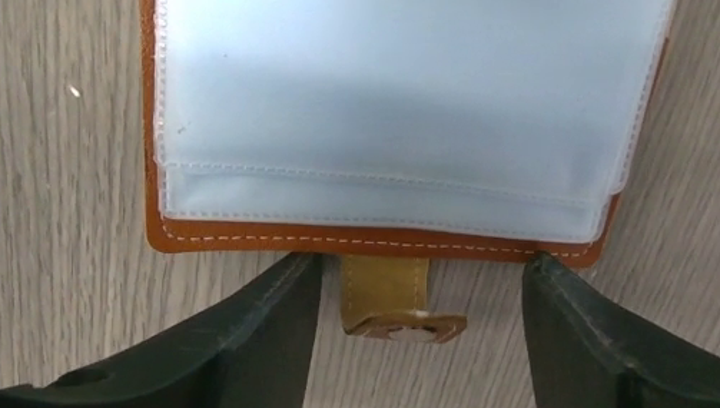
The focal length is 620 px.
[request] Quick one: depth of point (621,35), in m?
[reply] approximately 0.111 m
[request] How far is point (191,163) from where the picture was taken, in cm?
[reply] approximately 12.5 cm
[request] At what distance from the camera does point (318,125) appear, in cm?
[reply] approximately 12.1 cm
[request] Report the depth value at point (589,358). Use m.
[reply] approximately 0.082 m
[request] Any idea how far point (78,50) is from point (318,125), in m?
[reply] approximately 0.054 m
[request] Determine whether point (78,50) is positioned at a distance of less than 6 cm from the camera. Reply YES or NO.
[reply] NO
